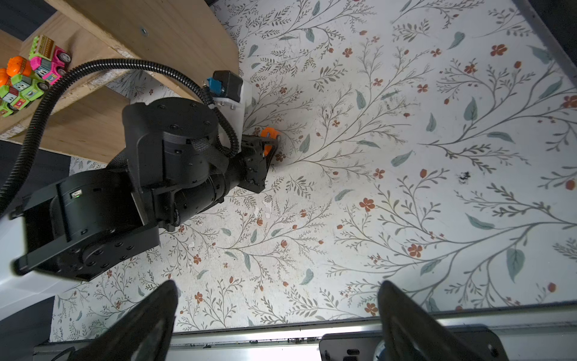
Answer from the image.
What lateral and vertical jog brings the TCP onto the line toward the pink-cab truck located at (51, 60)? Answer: Left 12.1 inches / up 3.7 inches
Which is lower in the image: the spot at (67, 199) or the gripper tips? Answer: The gripper tips
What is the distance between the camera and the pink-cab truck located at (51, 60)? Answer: 10.9 inches
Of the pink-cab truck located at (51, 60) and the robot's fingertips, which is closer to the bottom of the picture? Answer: The robot's fingertips
